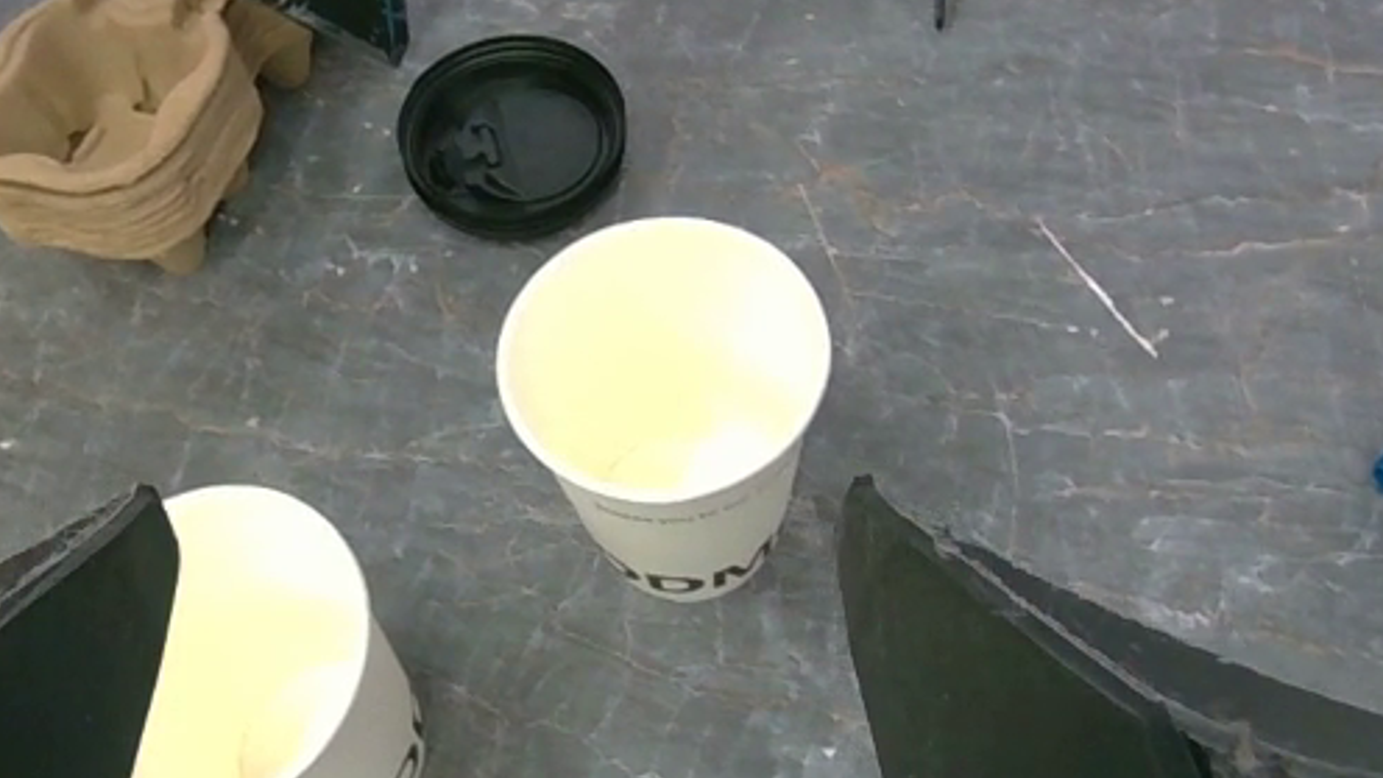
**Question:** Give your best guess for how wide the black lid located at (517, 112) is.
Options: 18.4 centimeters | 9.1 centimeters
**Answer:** 9.1 centimeters

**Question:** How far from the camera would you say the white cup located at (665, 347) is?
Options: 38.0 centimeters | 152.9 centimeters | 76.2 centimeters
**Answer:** 38.0 centimeters

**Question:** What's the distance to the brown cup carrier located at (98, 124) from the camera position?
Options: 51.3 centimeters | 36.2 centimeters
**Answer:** 51.3 centimeters

